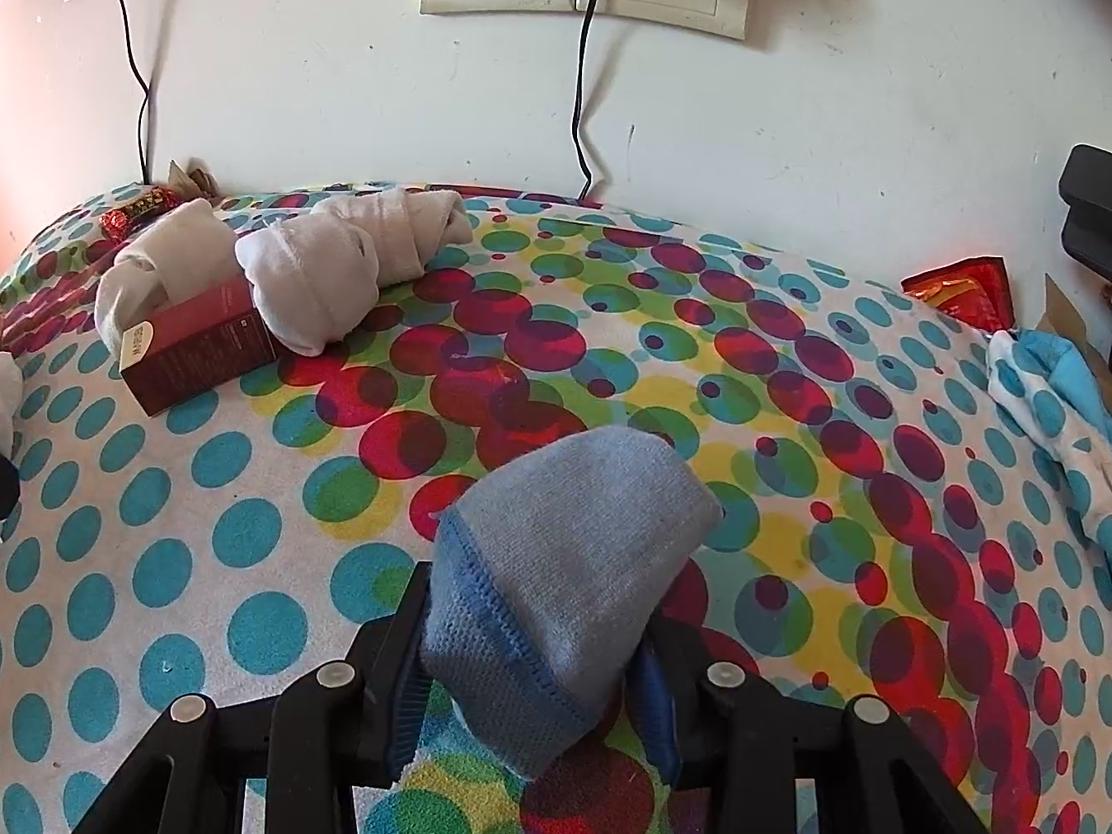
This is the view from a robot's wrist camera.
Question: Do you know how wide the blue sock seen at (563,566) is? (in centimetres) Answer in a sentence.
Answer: The physical width of the blue sock seen at (563,566) comes out to 4.3 cm.

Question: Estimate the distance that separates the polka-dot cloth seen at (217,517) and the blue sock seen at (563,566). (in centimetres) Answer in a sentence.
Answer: A straight line from the polka-dot cloth seen at (217,517) to the blue sock seen at (563,566) would be 11.5 cm long.

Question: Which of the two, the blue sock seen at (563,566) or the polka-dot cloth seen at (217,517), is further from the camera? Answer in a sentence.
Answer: Measured from the camera, the farther of the blue sock seen at (563,566) and the polka-dot cloth seen at (217,517) is the polka-dot cloth.

